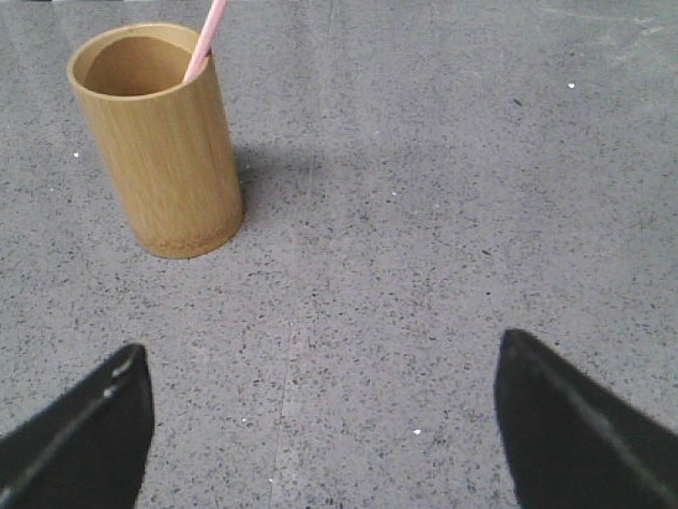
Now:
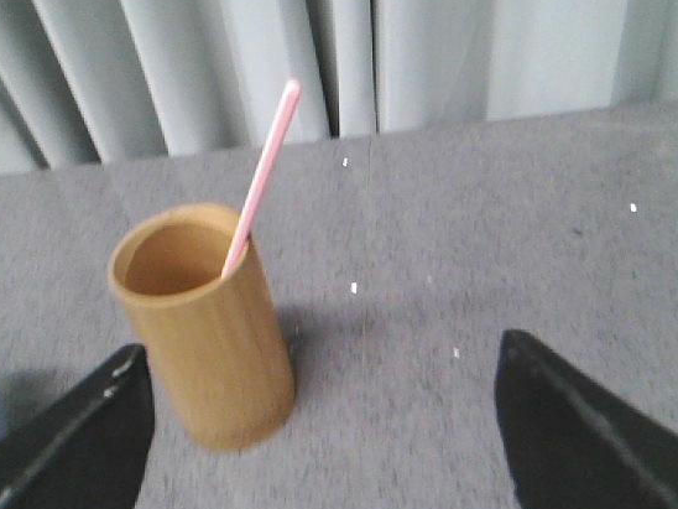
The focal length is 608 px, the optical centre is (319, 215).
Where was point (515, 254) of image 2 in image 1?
[458, 116]
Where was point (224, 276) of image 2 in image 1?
[185, 82]
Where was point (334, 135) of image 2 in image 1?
out of view
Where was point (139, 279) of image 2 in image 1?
[98, 81]
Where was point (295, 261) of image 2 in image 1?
[249, 108]
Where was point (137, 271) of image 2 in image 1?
[97, 74]
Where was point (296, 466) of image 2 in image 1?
[239, 273]
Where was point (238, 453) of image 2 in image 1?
[185, 261]
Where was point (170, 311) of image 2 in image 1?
[131, 104]
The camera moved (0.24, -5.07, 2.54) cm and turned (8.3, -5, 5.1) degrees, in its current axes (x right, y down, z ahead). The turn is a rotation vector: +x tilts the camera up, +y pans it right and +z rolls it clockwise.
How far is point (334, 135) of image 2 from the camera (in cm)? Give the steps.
Same point in image 1: out of view, so can't triangulate
Estimated depth: about 68.3 cm
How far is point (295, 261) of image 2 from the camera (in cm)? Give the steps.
Same point in image 1: (249, 108)
Lens distortion: small
With the camera's turn undone = (249, 108) rotated by (-8.3, 5, -5.1) degrees = (298, 202)
Shift in y = 202 - 261 = -59 px
Pixels from centre = 202 - 215 = -13 px
Depth = (focal length * move down - pixels from centre * move ahead) / shift = (608 * (-5.07) - (-13) * 2.54) / (-59) = (-3082.56 - (-33.02)) / (-59) = -3049.54 / (-59) = 51.7 cm
